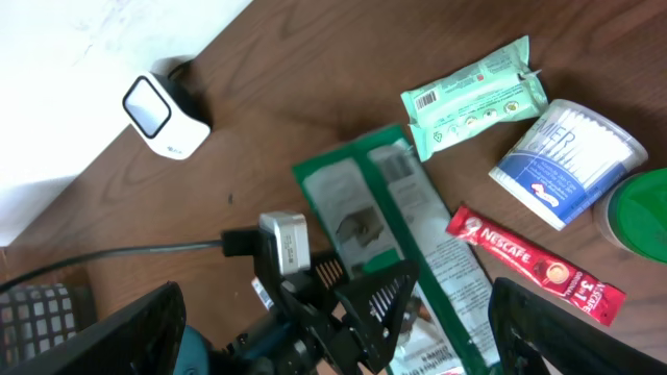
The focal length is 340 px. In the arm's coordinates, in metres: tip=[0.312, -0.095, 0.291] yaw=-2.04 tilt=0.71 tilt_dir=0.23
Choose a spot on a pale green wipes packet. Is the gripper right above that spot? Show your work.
Pale green wipes packet: pixel (492, 93)
Where the gripper would land: (470, 243)
Gap right in the image ≈ 0.029 m
Gap up in the image ≈ 0.147 m
Image right, in the arm's axes = (cos(yaw), sin(yaw)) = (cos(-2.04), sin(-2.04)) = (-0.452, -0.892)
Image up, in the arm's axes = (-sin(yaw), cos(yaw)) = (0.892, -0.452)
Move = gap right · image right + gap up · image up = 0.029 · (-0.452, -0.892) + 0.147 · (0.892, -0.452) = (0.118, -0.092) m
Goal = tip + move = (0.312, -0.095) + (0.118, -0.092) = (0.430, -0.187) m
Distance to move = √(0.118² + (-0.092)²) = 0.150 m
Lined up (within 0.02 m)? 0.150 ≥ 0.02, so no
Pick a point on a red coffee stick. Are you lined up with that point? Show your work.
Red coffee stick: pixel (554, 274)
Where the gripper would land: (470, 243)
Gap right in the image ≈ 0.073 m
Gap up in the image ≈ -0.026 m
Image right, in the arm's axes = (cos(yaw), sin(yaw)) = (cos(-2.04), sin(-2.04)) = (-0.452, -0.892)
Image up, in the arm's axes = (-sin(yaw), cos(yaw)) = (0.892, -0.452)
Move = gap right · image right + gap up · image up = 0.073 · (-0.452, -0.892) + (-0.026) · (0.892, -0.452) = (-0.056, -0.053) m
Goal = tip + move = (0.312, -0.095) + (-0.056, -0.053) = (0.256, -0.148) m
Distance to move = √((-0.056)² + (-0.053)²) = 0.077 m
Lined up (within 0.02 m)? 0.077 ≥ 0.02, so no
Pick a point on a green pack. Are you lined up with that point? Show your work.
Green pack: pixel (378, 207)
Where the gripper would land: (470, 243)
Gap right in the image ≈ -0.094 m
Gap up in the image ≈ 0.037 m
Image right, in the arm's axes = (cos(yaw), sin(yaw)) = (cos(-2.04), sin(-2.04)) = (-0.452, -0.892)
Image up, in the arm's axes = (-sin(yaw), cos(yaw)) = (0.892, -0.452)
Move = gap right · image right + gap up · image up = -0.094 · (-0.452, -0.892) + 0.037 · (0.892, -0.452) = (0.075, 0.067) m
Goal = tip + move = (0.312, -0.095) + (0.075, 0.067) = (0.387, -0.028) m
Distance to move = √(0.075² + 0.067²) = 0.101 m
Lined up (within 0.02 m)? 0.101 ≥ 0.02, so no
